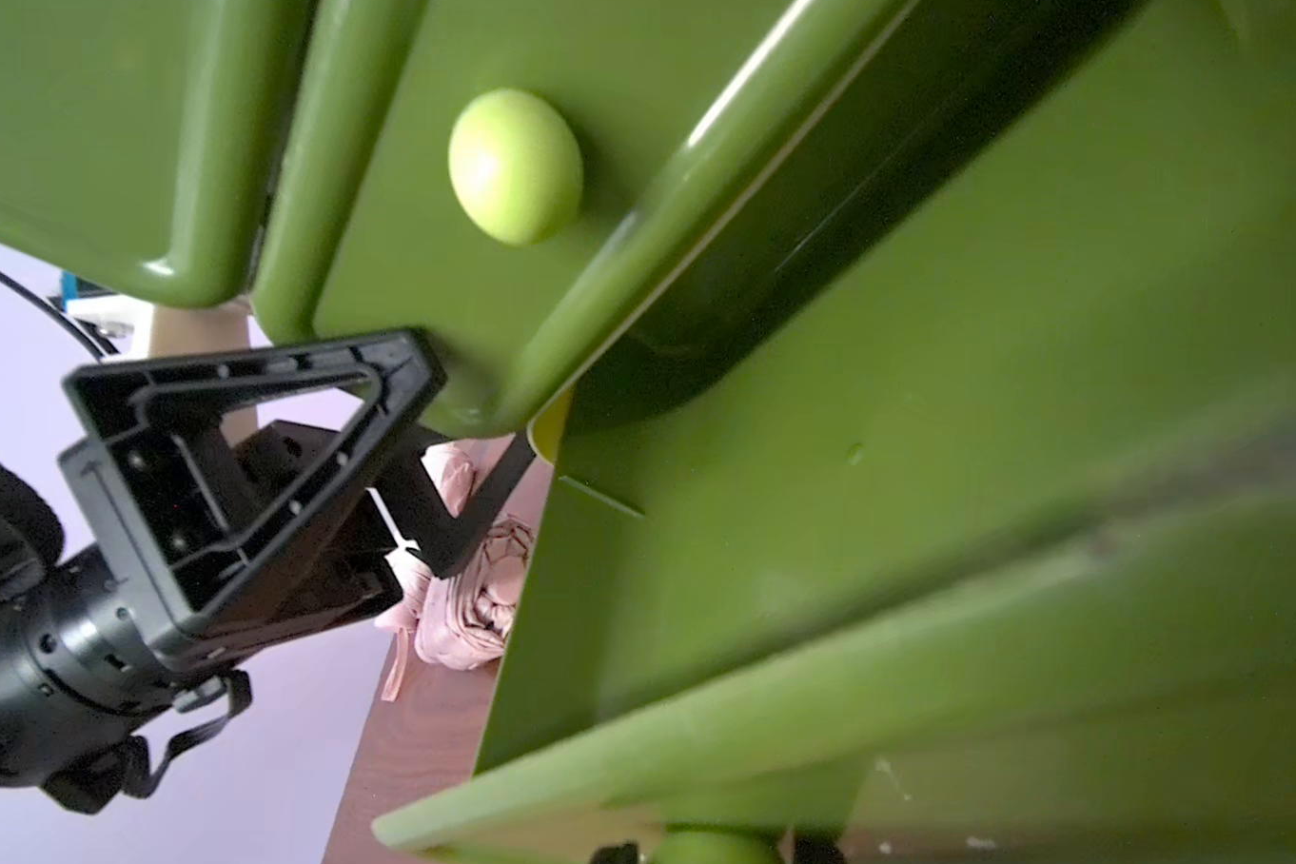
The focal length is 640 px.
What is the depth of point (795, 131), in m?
0.114
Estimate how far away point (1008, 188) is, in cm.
13.0
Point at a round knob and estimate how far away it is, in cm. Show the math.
Pixel: (518, 164)
Edge pixels: (455, 195), (574, 136)
Size in pixels = sqrt((574 - 455)^2 + (195 - 136)^2) = 133 px
Physical size ≈ 2.3 cm
Distance = focal length * physical size / size in pixels = 640 * 2.3 / 133 = 11.1 cm
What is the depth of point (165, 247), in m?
0.144
